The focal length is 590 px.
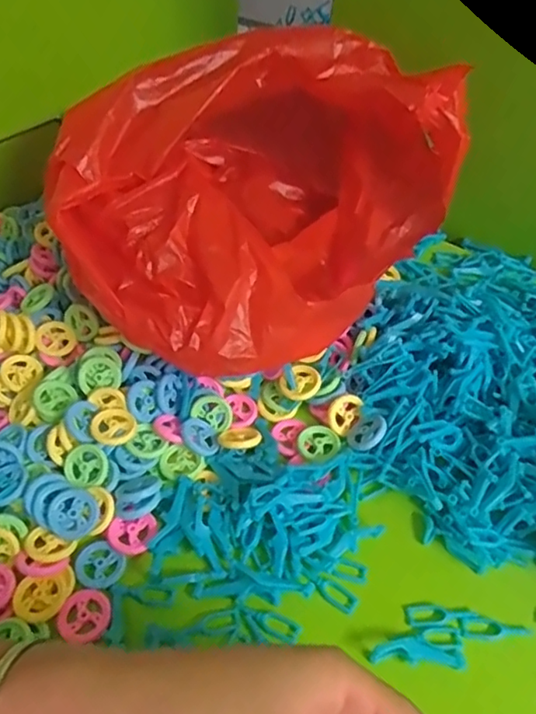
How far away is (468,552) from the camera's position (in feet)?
1.177

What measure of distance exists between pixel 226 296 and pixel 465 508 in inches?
7.73

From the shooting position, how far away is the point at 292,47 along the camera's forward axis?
421 millimetres

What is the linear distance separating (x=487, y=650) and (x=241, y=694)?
0.173 meters

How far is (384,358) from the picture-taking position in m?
0.428

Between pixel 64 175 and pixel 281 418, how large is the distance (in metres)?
0.224

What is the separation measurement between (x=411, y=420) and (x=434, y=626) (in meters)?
0.129

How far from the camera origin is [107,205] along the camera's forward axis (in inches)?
15.59

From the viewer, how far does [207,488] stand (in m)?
0.384

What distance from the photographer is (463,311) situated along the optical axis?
0.456 m

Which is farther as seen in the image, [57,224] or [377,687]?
[57,224]

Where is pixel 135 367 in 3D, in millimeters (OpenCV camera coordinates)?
(-95, 7, 425)

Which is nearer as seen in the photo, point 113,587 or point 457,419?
point 113,587

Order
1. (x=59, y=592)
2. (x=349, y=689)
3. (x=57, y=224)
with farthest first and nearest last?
(x=57, y=224) > (x=59, y=592) > (x=349, y=689)

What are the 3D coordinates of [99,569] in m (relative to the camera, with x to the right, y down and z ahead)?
(-0.101, 0.127, 0.353)

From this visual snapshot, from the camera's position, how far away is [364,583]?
0.353 metres

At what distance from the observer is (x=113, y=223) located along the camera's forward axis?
39.5 centimetres

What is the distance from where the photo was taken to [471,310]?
1.497 feet

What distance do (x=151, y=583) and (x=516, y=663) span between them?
0.675ft

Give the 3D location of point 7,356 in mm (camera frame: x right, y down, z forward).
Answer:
(-194, -1, 438)

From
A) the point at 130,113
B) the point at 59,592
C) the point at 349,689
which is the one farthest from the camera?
the point at 130,113

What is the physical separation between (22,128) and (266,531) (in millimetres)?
410
